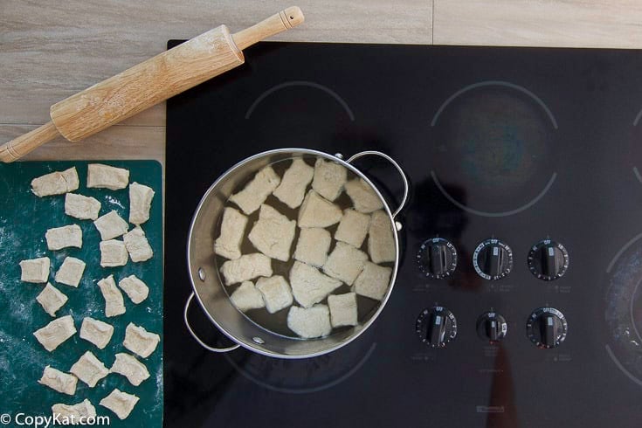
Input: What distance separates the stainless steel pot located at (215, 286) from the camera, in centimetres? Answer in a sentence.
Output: The stainless steel pot located at (215, 286) lies at roughly 91.8 centimetres from the camera.
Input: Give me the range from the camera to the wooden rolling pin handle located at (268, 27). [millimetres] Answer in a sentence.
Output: The distance between the lens and the wooden rolling pin handle located at (268, 27) is 856 millimetres.
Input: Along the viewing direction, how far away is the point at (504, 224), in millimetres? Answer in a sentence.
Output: Seen from the camera, the point at (504, 224) lies at a depth of 901 millimetres.
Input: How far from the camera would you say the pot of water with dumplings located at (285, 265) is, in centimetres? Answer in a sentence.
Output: From where the picture was taken, the pot of water with dumplings located at (285, 265) is about 92.2 centimetres away.
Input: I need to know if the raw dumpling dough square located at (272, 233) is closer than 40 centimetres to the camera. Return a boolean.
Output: False
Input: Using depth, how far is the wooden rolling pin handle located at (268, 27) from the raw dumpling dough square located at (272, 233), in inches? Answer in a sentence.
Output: The straight-line distance between the wooden rolling pin handle located at (268, 27) and the raw dumpling dough square located at (272, 233) is 10.0 inches.
